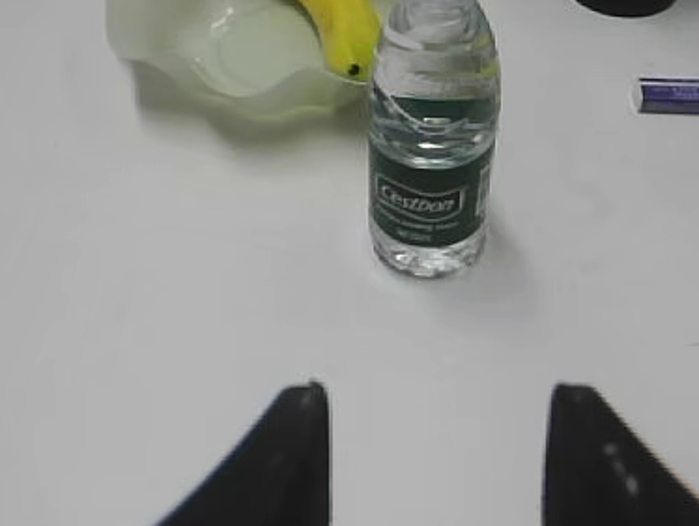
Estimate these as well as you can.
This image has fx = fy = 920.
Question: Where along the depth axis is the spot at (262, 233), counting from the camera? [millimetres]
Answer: 474

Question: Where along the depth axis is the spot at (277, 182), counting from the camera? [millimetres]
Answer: 496

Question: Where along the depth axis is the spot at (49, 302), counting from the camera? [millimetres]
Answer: 450

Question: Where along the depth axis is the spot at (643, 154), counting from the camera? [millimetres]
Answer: 503

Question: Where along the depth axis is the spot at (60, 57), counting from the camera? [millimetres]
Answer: 568

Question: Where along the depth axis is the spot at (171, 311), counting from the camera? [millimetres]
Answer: 444

